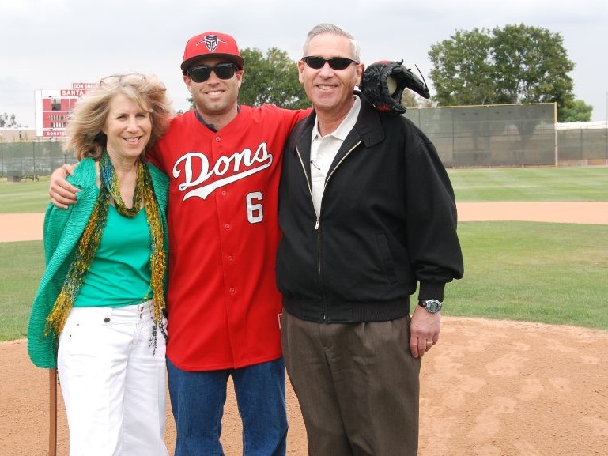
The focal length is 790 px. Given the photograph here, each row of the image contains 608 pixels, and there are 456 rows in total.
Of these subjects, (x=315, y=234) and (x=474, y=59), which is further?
(x=474, y=59)

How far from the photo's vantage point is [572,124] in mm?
56099

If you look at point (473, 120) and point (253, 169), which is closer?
point (253, 169)

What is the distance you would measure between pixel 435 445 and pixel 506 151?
141ft

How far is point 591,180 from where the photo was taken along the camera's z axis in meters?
30.9

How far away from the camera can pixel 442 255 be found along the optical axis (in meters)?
3.09

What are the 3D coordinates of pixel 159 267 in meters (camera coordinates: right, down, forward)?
(-0.61, 0.17, 3.32)

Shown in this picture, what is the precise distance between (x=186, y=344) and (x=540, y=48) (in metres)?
63.1

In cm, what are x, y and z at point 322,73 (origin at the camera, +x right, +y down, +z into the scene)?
(7, -61, 314)

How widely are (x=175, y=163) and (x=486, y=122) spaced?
43.9 meters

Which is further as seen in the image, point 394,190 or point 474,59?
point 474,59

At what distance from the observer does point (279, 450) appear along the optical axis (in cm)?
349

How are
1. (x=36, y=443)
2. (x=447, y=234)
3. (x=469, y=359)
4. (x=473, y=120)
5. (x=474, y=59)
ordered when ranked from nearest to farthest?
1. (x=447, y=234)
2. (x=36, y=443)
3. (x=469, y=359)
4. (x=473, y=120)
5. (x=474, y=59)

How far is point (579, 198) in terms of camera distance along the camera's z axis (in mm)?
22852

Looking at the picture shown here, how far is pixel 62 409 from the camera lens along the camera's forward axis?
5.36 m

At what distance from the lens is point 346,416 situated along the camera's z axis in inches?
126

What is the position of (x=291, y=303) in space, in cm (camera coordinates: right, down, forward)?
(-5, 31, 329)

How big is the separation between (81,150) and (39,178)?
47.6 m

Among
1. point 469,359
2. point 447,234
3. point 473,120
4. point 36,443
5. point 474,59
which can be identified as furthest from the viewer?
point 474,59

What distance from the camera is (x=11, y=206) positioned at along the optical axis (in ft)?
83.8

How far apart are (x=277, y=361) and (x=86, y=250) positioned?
3.16ft

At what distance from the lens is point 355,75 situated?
3210 mm

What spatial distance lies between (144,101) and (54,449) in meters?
1.55
